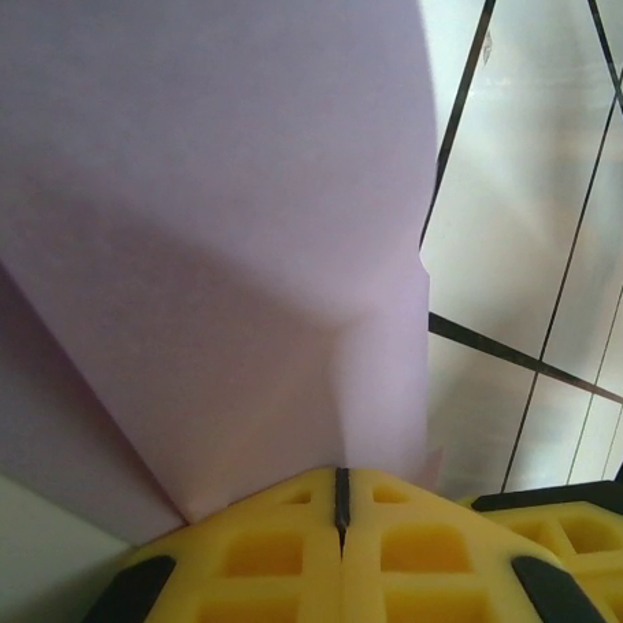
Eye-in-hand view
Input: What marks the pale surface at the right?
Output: Dark crossing lines
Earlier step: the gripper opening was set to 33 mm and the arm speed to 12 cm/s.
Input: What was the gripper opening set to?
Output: The gripper opening was set to 33 mm.
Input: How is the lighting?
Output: Uneven, with soft shadows
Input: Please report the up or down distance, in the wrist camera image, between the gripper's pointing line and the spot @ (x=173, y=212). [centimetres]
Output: 5.4 centimetres up
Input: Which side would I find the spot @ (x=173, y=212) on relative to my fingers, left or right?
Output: left
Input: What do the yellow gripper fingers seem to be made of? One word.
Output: Plastic
